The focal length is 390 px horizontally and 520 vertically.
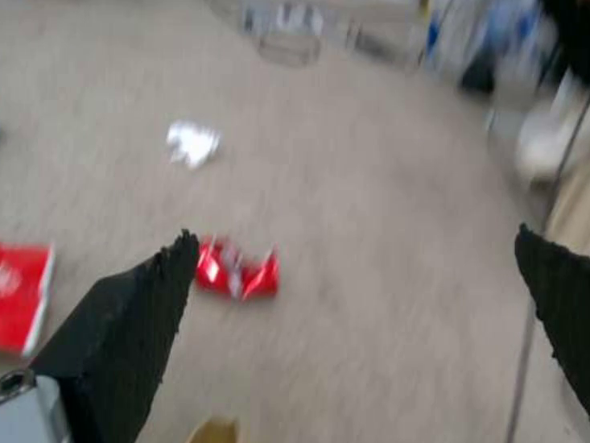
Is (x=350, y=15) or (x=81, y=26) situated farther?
(x=350, y=15)

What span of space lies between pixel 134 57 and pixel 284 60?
0.514 meters

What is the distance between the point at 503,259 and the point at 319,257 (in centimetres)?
43.0

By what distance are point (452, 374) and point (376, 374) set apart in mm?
127

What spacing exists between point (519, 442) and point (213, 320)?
0.448 metres

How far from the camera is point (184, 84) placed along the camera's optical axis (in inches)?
44.31

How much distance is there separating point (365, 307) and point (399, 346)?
0.255 ft

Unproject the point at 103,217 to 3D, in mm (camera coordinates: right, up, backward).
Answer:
(-317, 4, -679)

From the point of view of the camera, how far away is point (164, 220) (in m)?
0.701

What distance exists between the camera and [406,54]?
194.1 cm

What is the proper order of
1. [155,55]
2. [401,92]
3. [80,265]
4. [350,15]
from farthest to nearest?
1. [350,15]
2. [401,92]
3. [155,55]
4. [80,265]

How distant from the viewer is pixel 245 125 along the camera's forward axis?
1027 millimetres

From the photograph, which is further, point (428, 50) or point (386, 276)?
point (428, 50)

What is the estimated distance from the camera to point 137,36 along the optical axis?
1.322 meters

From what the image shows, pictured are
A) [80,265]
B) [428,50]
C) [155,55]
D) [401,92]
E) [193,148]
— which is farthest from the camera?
[428,50]

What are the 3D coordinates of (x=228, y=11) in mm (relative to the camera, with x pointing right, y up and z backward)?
(-284, 690, -1779)

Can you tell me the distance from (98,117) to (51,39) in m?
0.405

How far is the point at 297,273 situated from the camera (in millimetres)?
666

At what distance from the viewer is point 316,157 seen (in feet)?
3.204

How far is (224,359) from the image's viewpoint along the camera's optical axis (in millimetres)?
522

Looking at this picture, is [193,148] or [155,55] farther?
[155,55]

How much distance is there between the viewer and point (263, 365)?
0.527 meters

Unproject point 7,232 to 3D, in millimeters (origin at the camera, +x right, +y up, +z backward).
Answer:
(-424, -13, -614)
